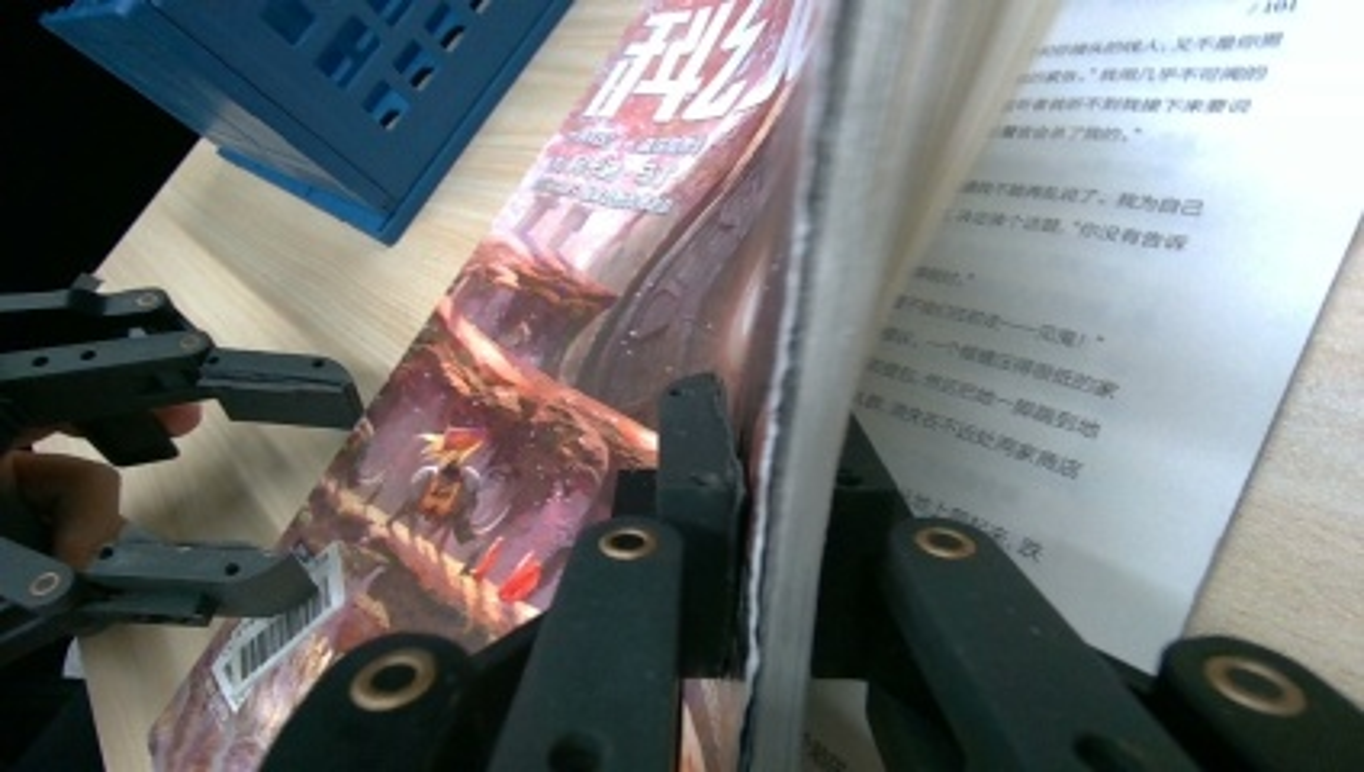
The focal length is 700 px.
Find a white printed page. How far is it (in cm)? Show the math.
Pixel: (1095, 332)
Endpoints: (954, 206), (1299, 356)
Size in pixels = √((1299 - 954)² + (356 - 206)²) = 376 px
True size ≈ 5.9 cm
Distance from the camera = focal length × true size / size in pixels = 700 × 5.9 / 376 = 11.0 cm
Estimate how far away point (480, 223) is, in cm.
22.5
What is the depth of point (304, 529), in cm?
19.1
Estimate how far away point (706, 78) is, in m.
0.196
